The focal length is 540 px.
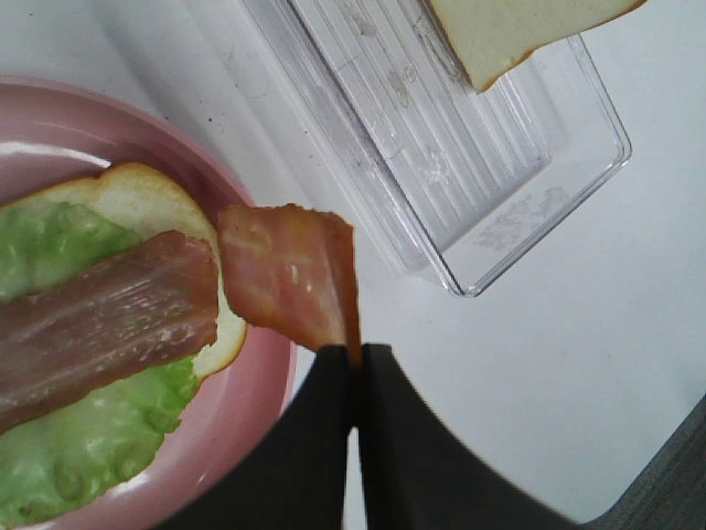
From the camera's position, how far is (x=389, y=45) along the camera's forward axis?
29.0 centimetres

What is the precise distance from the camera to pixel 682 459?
158.4 cm

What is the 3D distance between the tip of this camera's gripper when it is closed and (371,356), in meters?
0.01

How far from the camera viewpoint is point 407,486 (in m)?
0.07

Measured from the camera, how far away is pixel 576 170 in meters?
0.31

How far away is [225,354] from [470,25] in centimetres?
20.4

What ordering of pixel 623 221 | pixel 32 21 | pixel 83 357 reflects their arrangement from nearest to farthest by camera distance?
pixel 83 357, pixel 32 21, pixel 623 221

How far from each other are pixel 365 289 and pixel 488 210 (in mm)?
89

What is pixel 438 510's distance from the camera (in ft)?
0.20

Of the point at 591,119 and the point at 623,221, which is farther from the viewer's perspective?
the point at 623,221

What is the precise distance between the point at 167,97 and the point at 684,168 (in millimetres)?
349

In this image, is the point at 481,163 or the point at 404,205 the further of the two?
the point at 481,163

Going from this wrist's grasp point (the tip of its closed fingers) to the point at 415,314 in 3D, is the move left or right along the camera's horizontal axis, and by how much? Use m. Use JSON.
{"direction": "right", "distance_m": 0.036}

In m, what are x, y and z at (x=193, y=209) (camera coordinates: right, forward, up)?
(-0.066, 0.230, 0.013)

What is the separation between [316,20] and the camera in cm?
27.4

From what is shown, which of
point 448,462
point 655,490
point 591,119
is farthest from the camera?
point 655,490

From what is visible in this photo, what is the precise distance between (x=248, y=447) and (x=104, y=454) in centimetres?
5.9

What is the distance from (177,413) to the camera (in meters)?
0.22

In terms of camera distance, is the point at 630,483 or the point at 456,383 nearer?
the point at 456,383

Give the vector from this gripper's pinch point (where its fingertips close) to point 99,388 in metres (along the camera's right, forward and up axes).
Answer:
(-0.096, 0.089, -0.025)

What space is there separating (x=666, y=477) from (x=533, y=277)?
1590 mm

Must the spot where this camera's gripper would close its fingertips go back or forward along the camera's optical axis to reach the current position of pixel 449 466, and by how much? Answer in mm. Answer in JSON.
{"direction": "back", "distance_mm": 48}

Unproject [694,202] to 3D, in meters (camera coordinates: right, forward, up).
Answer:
(0.246, 0.394, 0.027)

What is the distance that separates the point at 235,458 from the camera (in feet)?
0.80

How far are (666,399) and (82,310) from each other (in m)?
0.38

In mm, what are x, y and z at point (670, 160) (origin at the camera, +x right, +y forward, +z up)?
(222, 383, 56)

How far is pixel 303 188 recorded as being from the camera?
0.903 feet
